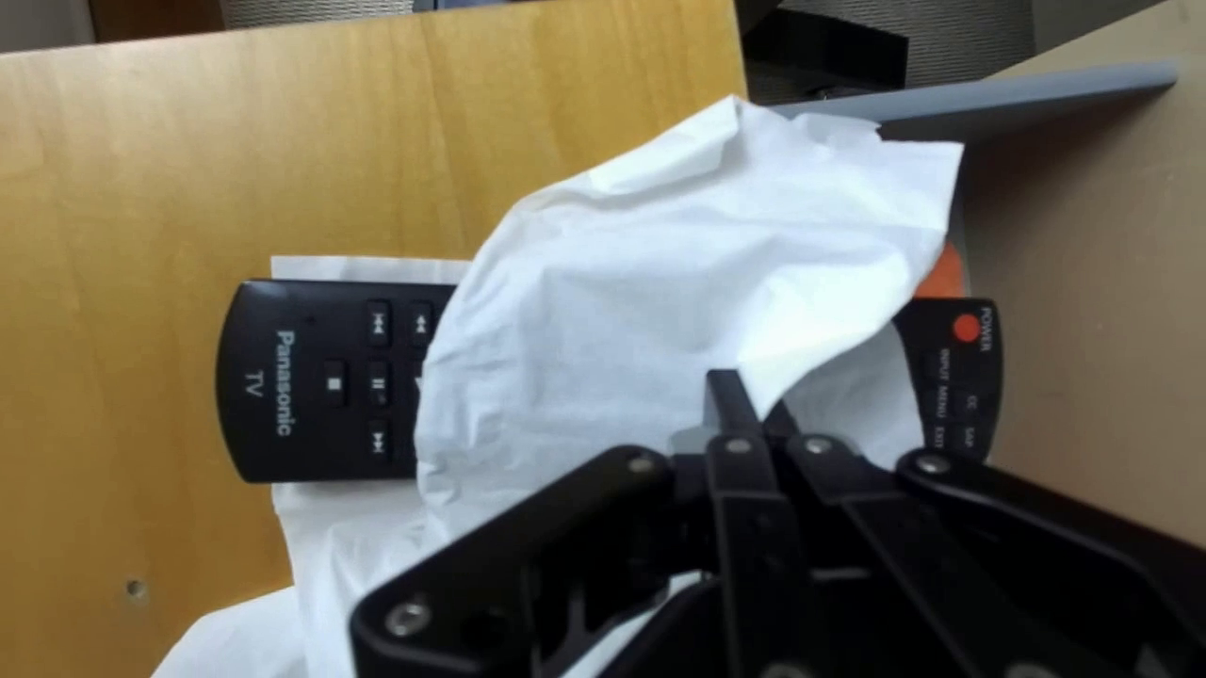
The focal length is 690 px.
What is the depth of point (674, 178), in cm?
17.5
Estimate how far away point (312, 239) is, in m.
0.19
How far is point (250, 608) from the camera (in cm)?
18.8
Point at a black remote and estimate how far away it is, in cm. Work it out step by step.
Pixel: (324, 340)
Endpoints: (216, 379), (420, 384)
Size in the image = sqrt((420 - 216)**2 + (384 - 379)**2) = 204 px
True size ~ 4.8 cm
Distance = focal length * true size / size in the image = 690 * 4.8 / 204 = 16.2 cm
